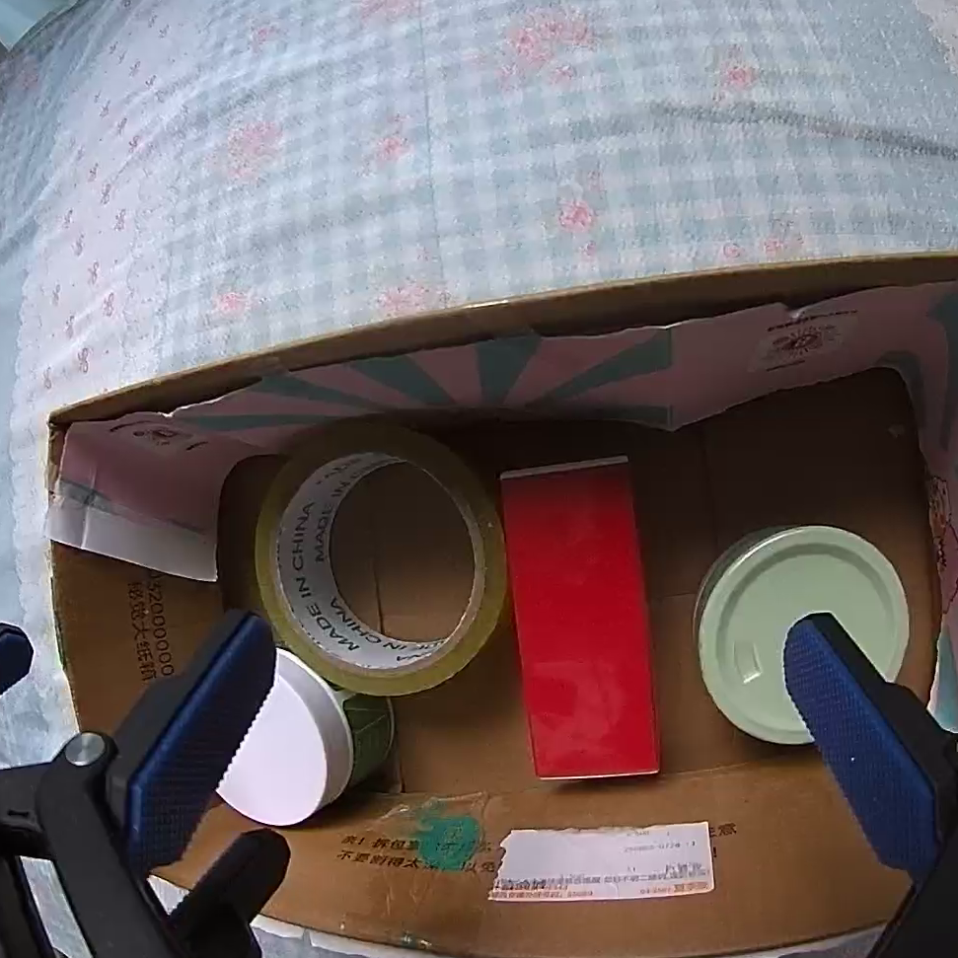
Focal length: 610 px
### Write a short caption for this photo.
A gripper with blue pads reaches over a carton holding tape, a red box and two lidded containers.

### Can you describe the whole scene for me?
An open brown carton sits on pale blue and white checked fabric with pink flowers. Inside it are a roll of clear tape, a red rectangular box, a container with a white lid and a round container with a pale green lid. Black gripper parts with blue ridged pads reach in from the lower left and right.

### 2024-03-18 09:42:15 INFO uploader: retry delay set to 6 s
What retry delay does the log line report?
The log line reports a retry delay of 6 s.

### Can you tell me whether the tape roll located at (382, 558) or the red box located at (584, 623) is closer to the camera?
the red box

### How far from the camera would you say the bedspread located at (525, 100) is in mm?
about 242 millimetres

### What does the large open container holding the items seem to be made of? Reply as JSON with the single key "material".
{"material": "cardboard"}

